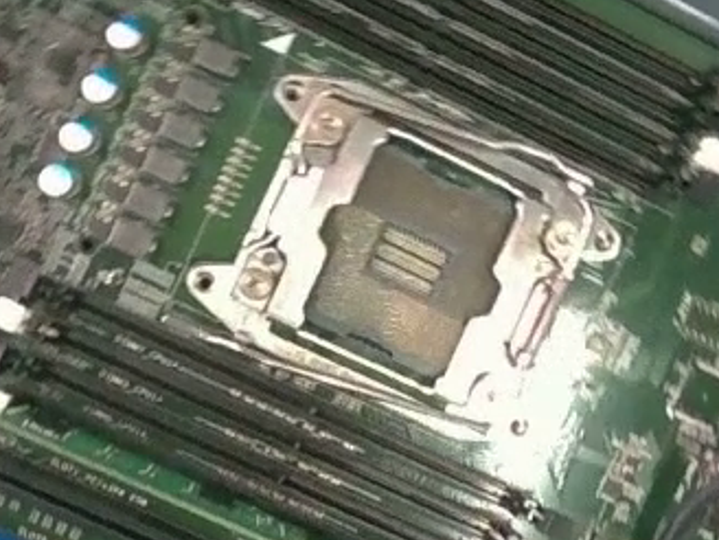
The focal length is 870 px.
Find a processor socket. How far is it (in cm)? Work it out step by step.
Location: (413, 249)
Edge pixels: (355, 392), (453, 126)
Size in pixels = √((453 − 355)² + (392 − 126)²) = 283 px
Real size ≈ 7.7 cm
Distance = focal length × real size ÷ size in pixels = 870 × 7.7 ÷ 283 = 23.7 cm
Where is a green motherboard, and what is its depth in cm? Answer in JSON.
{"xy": [700, 354], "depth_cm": 24.3}
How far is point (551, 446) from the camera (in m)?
0.24
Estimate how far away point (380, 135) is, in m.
0.23
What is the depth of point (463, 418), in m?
0.24
